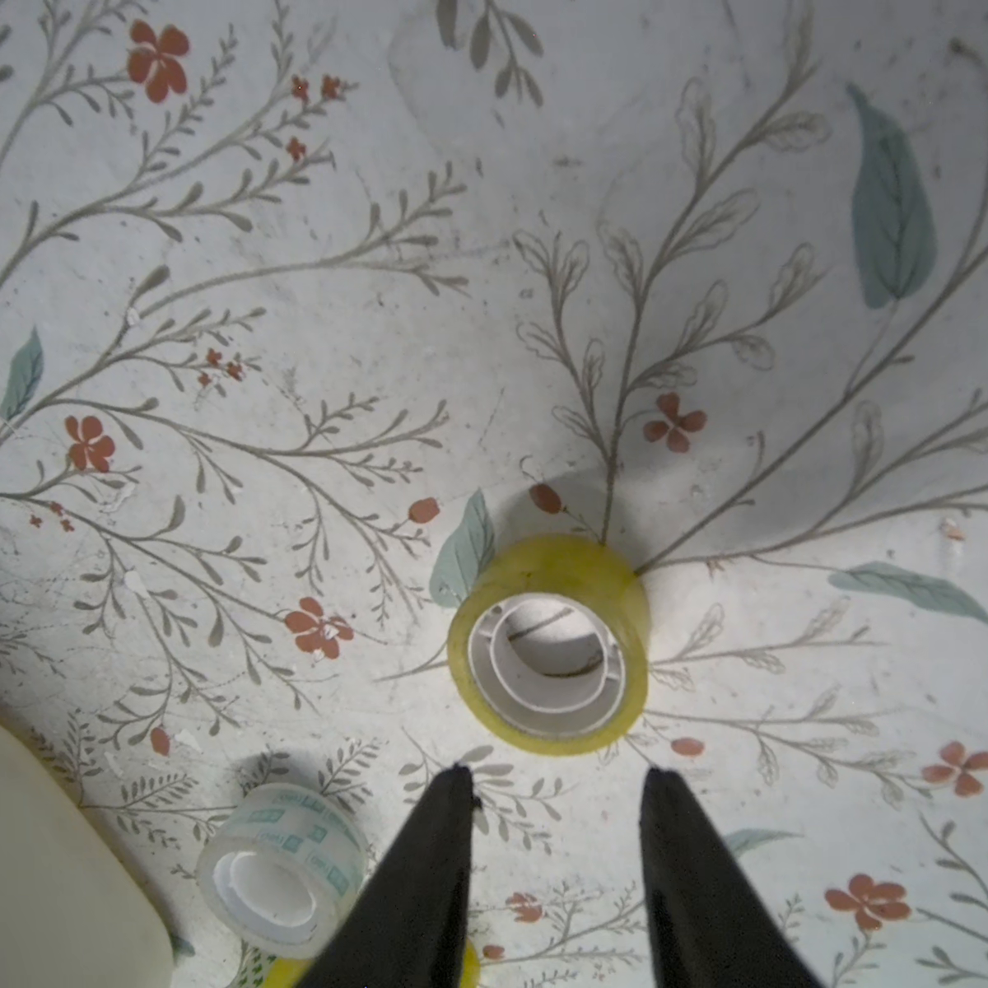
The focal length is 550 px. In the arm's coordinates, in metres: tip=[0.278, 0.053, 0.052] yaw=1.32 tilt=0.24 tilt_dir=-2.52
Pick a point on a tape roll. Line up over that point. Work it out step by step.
Tape roll: at (550, 629)
Going straight down, the gripper lands at: (594, 674)
Offset right in the picture ≈ -0.013 m
Offset up in the picture ≈ 0.002 m
Picture right, in the arm's axes = (cos(yaw), sin(yaw)) = (cos(1.32), sin(1.32)) = (0.248, 0.969)
Picture up, in the arm's axes = (-sin(yaw), cos(yaw)) = (-0.969, 0.248)
Move = offset right * picture right + offset up * picture up = -0.013 * (0.248, 0.969) + 0.002 * (-0.969, 0.248) = (-0.005, -0.012) m
New position = tip + move = (0.278, 0.053) + (-0.005, -0.012) = (0.273, 0.041) m
Length of the move = sqrt((-0.005)^2 + (-0.012)^2) = 0.013 m
Already lined up (within 0.02 m)? 0.013 < 0.02, so yes
